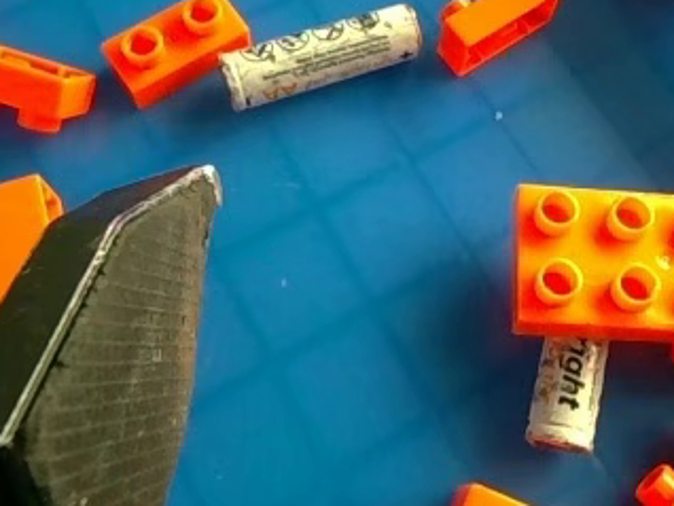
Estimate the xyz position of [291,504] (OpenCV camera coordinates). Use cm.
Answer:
(-0.8, 4.7, 16.6)

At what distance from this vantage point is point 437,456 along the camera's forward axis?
16.9 centimetres

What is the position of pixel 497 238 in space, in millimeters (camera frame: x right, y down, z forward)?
(35, -3, 183)

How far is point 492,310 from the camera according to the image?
0.583ft

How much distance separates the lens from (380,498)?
16.6 centimetres

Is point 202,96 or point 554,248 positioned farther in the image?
point 202,96

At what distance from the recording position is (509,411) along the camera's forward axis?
0.171m

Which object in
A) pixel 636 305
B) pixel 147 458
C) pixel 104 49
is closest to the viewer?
pixel 147 458

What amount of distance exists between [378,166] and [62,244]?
11.8cm

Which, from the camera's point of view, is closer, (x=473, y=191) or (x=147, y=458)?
(x=147, y=458)

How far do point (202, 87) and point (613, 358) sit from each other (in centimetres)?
10.9

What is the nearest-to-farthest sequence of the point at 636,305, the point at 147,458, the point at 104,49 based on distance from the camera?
the point at 147,458 < the point at 636,305 < the point at 104,49

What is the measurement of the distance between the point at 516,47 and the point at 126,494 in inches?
6.10

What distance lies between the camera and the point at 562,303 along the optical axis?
0.515 feet

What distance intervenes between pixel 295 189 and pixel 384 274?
27mm

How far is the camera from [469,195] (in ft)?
0.611

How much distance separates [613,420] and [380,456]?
47mm

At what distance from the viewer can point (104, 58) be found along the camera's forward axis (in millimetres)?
196

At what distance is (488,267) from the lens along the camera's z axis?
0.593 feet

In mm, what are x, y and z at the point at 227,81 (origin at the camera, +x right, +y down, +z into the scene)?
(-24, -38, 183)

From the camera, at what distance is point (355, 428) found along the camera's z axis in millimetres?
170

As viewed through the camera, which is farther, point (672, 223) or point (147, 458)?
point (672, 223)

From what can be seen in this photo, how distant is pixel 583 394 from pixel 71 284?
0.116 metres
